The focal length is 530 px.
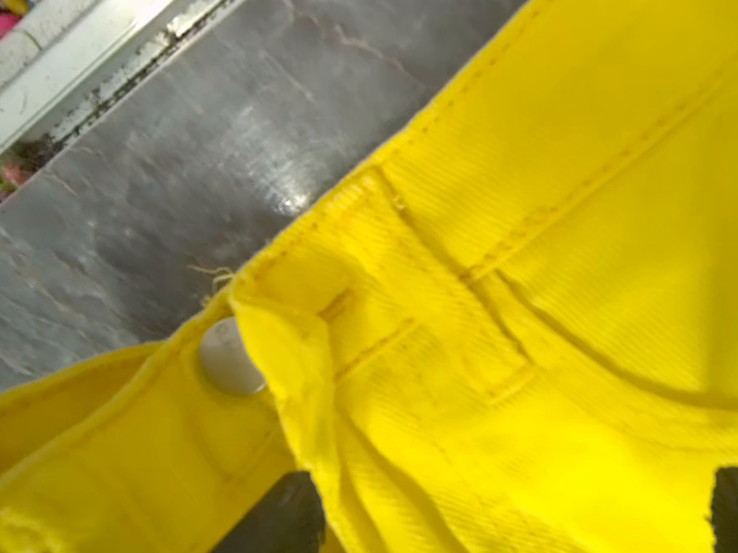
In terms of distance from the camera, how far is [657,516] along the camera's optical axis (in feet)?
0.384

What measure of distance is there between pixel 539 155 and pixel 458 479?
72 millimetres

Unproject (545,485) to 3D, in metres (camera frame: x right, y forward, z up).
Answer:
(0.041, 0.122, -0.045)

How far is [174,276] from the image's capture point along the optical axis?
143 mm

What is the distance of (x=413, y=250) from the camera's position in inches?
4.55

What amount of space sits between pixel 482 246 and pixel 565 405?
0.038 metres

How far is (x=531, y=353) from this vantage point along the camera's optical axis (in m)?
0.113

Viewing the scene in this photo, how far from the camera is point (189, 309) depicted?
0.479 feet

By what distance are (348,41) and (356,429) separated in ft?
0.265

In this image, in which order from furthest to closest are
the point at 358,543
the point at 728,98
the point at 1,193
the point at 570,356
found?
the point at 1,193 > the point at 358,543 > the point at 570,356 > the point at 728,98

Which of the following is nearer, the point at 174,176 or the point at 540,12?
the point at 540,12

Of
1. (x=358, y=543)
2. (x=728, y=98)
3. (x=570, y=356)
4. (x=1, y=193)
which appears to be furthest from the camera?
(x=1, y=193)

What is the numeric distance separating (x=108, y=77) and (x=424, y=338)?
0.349 feet

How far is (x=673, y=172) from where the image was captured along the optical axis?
0.317 feet

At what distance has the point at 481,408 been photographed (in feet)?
0.393

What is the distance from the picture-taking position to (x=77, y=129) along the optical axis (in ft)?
0.539

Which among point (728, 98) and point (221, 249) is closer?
point (728, 98)

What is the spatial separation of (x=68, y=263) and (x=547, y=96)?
11.9 centimetres

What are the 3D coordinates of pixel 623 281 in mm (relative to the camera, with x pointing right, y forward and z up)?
(54, 105, -2)

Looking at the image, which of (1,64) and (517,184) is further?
(1,64)

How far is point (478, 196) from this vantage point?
0.358 ft

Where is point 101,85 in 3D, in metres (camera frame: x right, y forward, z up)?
(-0.068, 0.156, 0.048)
